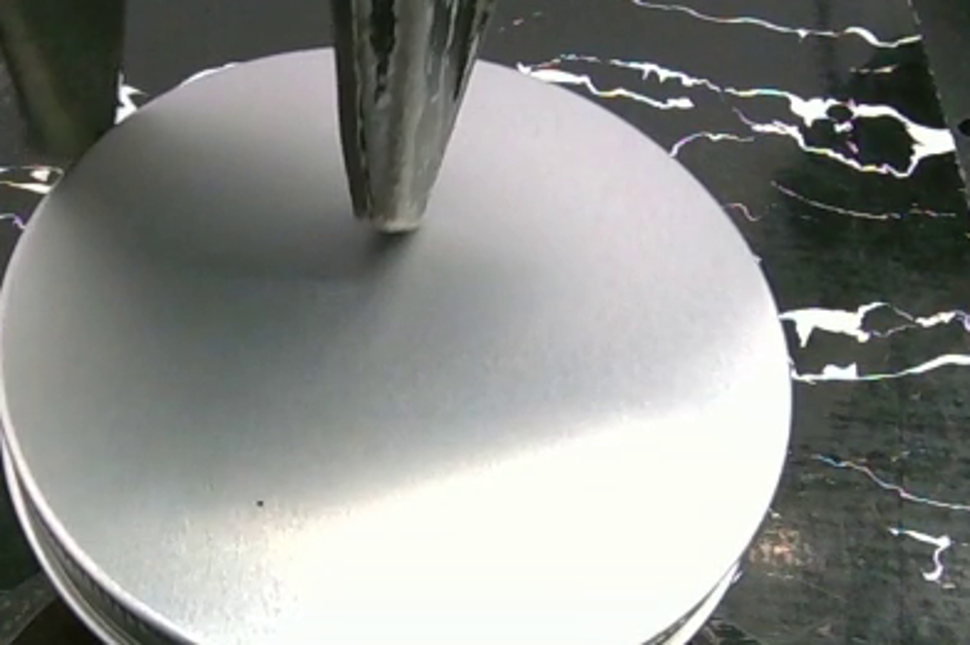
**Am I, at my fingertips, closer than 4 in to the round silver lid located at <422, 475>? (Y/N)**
Y

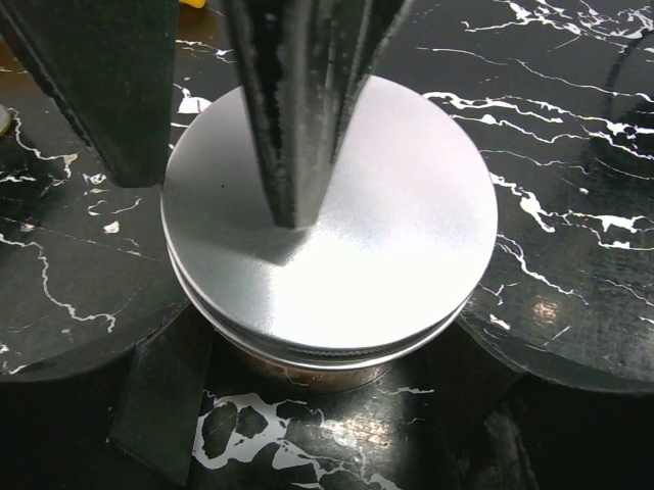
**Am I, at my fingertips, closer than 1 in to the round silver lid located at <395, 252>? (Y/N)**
N

